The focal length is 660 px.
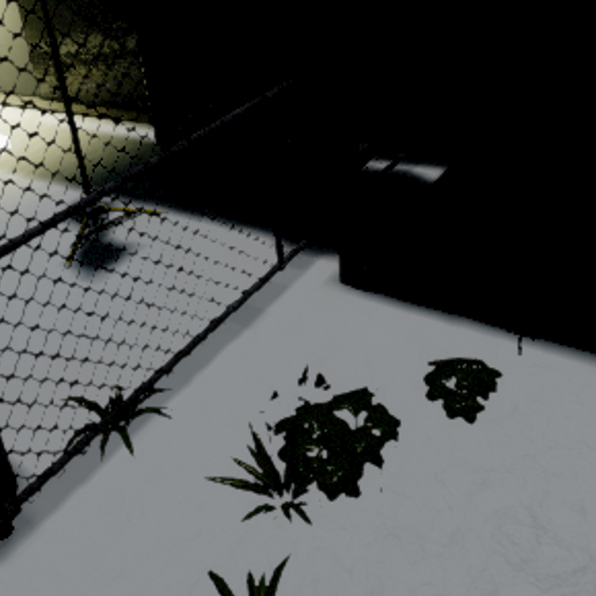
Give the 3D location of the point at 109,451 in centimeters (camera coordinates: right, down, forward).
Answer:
(-83, 65, 289)

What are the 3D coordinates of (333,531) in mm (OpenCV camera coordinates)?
(91, 795, 2579)

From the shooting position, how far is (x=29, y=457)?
9.41 feet

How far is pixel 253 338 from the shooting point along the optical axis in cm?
349

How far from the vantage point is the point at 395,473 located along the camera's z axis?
9.09 feet

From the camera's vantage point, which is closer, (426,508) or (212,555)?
(212,555)

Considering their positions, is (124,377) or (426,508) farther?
(124,377)

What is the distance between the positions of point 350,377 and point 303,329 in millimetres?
410

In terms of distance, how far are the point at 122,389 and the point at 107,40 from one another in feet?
15.6

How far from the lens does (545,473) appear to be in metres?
2.78

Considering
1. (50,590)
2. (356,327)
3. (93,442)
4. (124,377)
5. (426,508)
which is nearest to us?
(50,590)

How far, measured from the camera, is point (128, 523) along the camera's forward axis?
2.60 meters

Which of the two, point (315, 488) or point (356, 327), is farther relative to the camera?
point (356, 327)

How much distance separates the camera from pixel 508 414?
301 centimetres

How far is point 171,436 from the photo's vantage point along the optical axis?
2950mm

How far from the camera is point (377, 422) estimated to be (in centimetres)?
287

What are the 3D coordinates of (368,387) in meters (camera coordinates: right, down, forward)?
(0.28, 0.37, 3.16)

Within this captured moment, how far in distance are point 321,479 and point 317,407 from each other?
0.27m

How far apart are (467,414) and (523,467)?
261mm

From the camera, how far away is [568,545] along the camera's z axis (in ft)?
8.32

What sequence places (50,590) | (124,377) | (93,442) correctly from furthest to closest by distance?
(124,377) > (93,442) > (50,590)

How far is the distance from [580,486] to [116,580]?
1666mm

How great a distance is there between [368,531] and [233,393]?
86 centimetres
